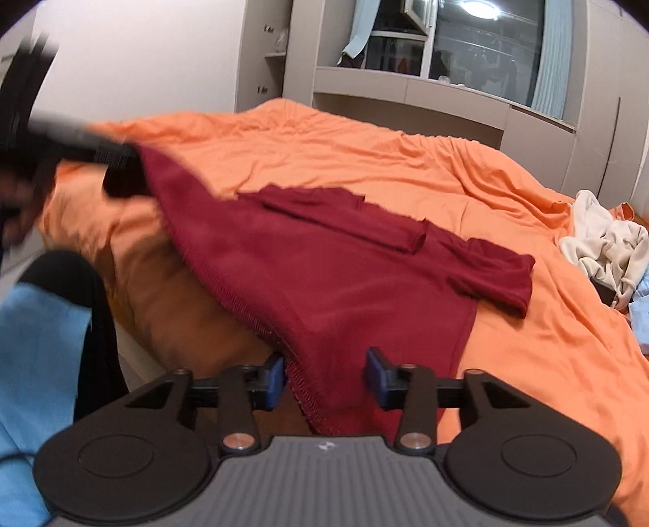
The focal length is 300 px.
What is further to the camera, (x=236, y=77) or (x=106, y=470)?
(x=236, y=77)

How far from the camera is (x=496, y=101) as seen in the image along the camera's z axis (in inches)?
55.11

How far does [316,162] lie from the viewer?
2.907ft

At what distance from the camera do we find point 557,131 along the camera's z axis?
127.2 centimetres

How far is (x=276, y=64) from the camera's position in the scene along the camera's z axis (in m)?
2.11

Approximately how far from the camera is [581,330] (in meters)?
0.32

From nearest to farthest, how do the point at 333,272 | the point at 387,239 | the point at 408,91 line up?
the point at 333,272, the point at 387,239, the point at 408,91

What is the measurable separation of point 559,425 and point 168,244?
348 mm

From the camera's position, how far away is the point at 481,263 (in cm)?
41.9

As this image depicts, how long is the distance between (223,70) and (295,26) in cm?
66.4

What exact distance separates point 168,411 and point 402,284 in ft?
0.91

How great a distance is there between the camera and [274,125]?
134.2 cm

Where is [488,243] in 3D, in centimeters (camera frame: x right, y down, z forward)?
(29.0, -6.5, 48.4)

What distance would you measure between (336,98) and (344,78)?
255 millimetres

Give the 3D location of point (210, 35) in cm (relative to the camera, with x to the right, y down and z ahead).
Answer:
(-83.1, -174.0, 147.7)

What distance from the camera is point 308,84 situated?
1916 millimetres

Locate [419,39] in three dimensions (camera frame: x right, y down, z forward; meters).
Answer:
(0.791, -2.071, 1.878)

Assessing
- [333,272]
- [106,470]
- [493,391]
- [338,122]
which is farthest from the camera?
[338,122]

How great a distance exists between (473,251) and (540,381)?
291mm

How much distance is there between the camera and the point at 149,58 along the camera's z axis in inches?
48.79

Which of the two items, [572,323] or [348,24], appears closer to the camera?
[572,323]

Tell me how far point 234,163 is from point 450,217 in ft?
2.02

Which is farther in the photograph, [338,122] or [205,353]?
[338,122]
